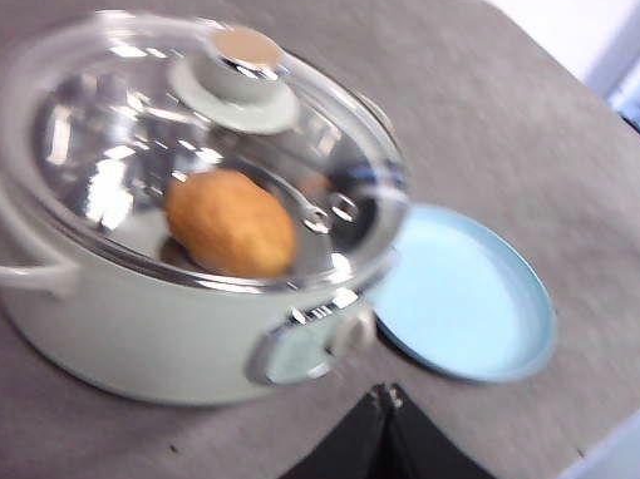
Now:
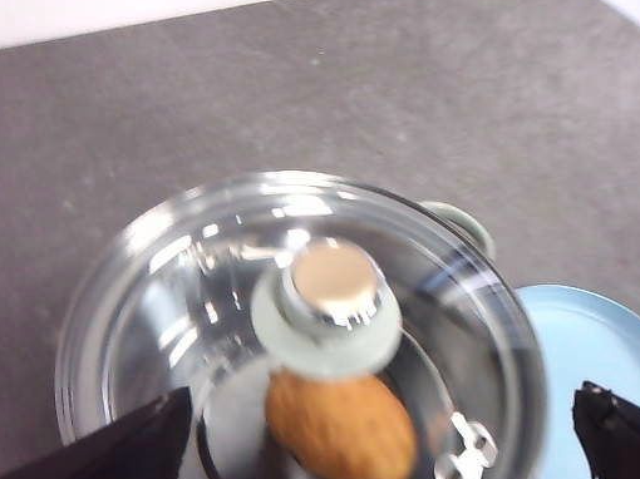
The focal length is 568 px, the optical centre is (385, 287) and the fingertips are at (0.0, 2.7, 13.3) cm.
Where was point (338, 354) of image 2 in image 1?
[239, 113]
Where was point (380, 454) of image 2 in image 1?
[262, 238]
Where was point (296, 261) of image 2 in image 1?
[218, 32]
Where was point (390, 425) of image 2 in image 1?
[275, 221]
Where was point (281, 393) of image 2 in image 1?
[184, 187]
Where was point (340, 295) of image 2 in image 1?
[248, 60]
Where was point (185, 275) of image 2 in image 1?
[124, 65]
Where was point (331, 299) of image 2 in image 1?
[241, 60]
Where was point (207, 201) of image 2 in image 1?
[158, 20]
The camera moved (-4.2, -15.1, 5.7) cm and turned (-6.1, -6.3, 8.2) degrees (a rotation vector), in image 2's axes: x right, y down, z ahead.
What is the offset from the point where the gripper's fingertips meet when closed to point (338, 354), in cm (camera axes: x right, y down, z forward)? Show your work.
In image 1: (239, 113)
Lens distortion: small
With the camera's turn undone = (239, 113) rotated by (6.1, 6.3, -8.2) degrees = (272, 69)
Shift in y = 69 - 354 = -285 px
Pixels from centre = 69 - 287 = -218 px
Depth = (focal length * move down - pixels from centre * move ahead) / shift = (568 * (-15.1) - (-218) * 5.7) / (-285) = (-8576.8 - (-1242.6)) / (-285) = -7334.2 / (-285) = 25.7 cm
Right of the camera = (x - centre x) * depth / focal length = (338 - 385) * 25.7 / 568 = -2.1 cm
Down from the camera = (y - centre y) * depth / focal length = (354 - 287) * 25.7 / 568 = 3.0 cm
From the fingertips = (right, down, depth) - fingertips = (-2.1, 3.0, 25.7) - (0.0, 2.7, 13.3) = (-2.1, 0.3, 12.4) cm
Between the fingers? no
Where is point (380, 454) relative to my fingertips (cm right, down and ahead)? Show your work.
In image 1: (262, 238)
Lens distortion: small
With the camera's turn undone = (262, 238) rotated by (6.1, 6.3, -8.2) degrees = (315, 192)
Shift in y = 192 - 454 = -262 px
Pixels from centre = 192 - 287 = -95 px
Depth = (focal length * move down - pixels from centre * move ahead) / shift = (568 * (-15.1) - (-95) * 5.7) / (-262) = (-8576.8 - (-541.5)) / (-262) = -8035.3 / (-262) = 30.7 cm
Right of the camera = (x - centre x) * depth / focal length = (380 - 385) * 30.7 / 568 = -0.3 cm
Down from the camera = (y - centre y) * depth / focal length = (454 - 287) * 30.7 / 568 = 9.0 cm
From the fingertips = (right, down, depth) - fingertips = (-0.3, 9.0, 30.7) - (0.0, 2.7, 13.3) = (-0.3, 6.3, 17.4) cm
Between the fingers? no
